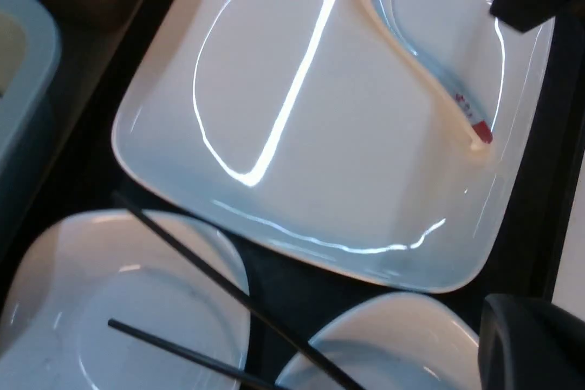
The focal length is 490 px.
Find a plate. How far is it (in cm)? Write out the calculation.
Position in the image: (101, 271)
Edges: (6, 300), (233, 300)
Size in the image = 233 − 6 = 227 px
Physical size ≈ 11.6 cm
Distance = focal length × physical size ÷ size in the image = 490 × 11.6 ÷ 227 = 25.0 cm
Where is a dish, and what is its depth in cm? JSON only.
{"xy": [400, 353], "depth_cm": 27.6}
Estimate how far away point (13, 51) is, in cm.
26.1
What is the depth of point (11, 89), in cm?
22.4
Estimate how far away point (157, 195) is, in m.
0.281
